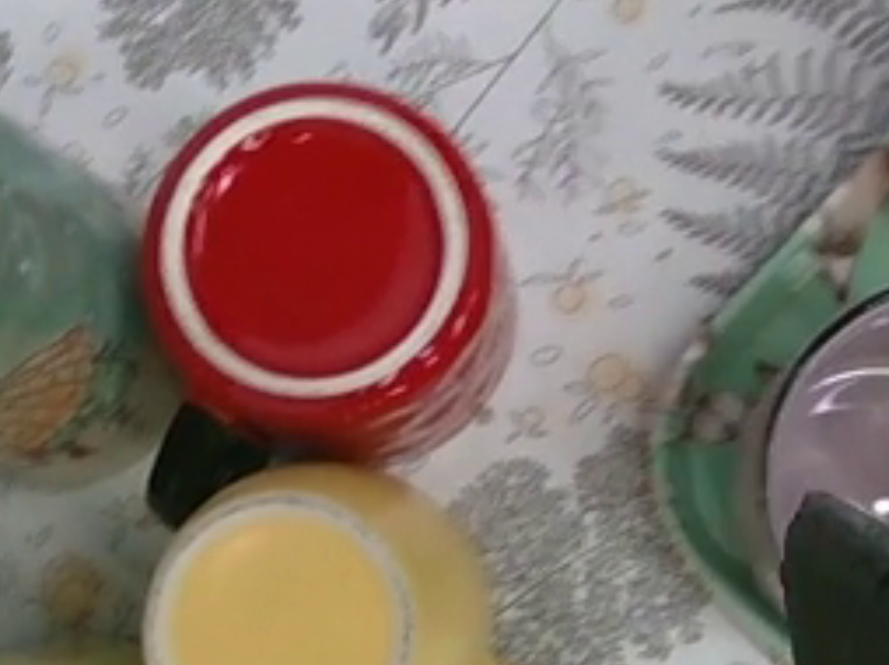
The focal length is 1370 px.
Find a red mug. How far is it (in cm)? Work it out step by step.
Position in the image: (323, 257)
Edges: (154, 326), (494, 228)
Size in the image = √((494 - 154)² + (326 - 228)²) = 354 px
Physical size ≈ 8.0 cm
Distance = focal length · physical size / size in the image = 1370 · 8.0 / 354 = 31.0 cm
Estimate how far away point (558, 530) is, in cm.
37.8
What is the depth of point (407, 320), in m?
0.304
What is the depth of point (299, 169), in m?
0.313
